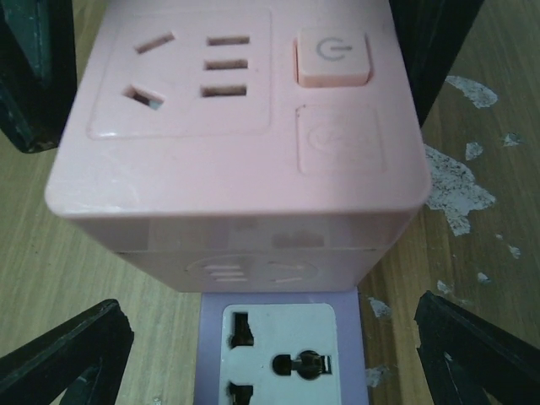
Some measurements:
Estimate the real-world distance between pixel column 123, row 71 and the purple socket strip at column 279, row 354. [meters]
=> 0.08 meters
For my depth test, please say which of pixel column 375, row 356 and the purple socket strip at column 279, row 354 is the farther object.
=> Pixel column 375, row 356
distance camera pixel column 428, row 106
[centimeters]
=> 7 centimeters
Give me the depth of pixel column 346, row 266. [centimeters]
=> 7 centimeters
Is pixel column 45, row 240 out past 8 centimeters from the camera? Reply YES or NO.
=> YES
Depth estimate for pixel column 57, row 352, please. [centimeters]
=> 6 centimeters
